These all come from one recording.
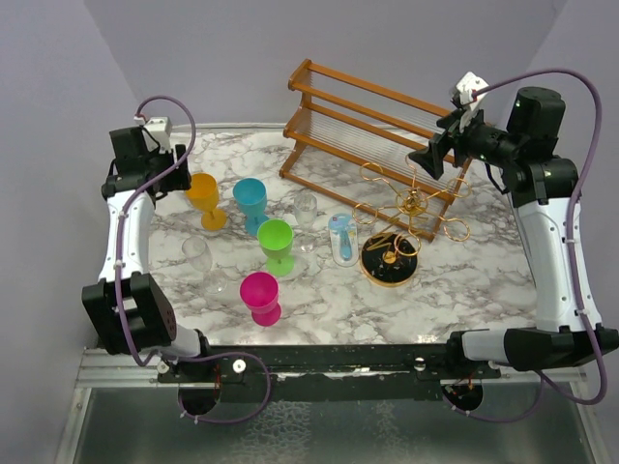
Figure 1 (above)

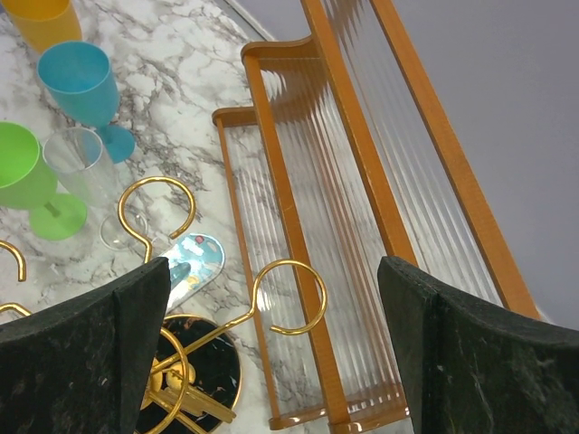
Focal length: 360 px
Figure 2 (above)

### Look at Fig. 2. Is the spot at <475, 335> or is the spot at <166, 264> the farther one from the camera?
the spot at <166, 264>

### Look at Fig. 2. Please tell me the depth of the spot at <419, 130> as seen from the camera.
342 millimeters

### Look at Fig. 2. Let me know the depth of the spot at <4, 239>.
493 millimeters

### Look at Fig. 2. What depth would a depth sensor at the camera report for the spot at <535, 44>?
417 millimeters

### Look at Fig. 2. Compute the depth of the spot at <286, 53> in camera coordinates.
516 millimeters

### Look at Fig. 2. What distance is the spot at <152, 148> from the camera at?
593 millimeters

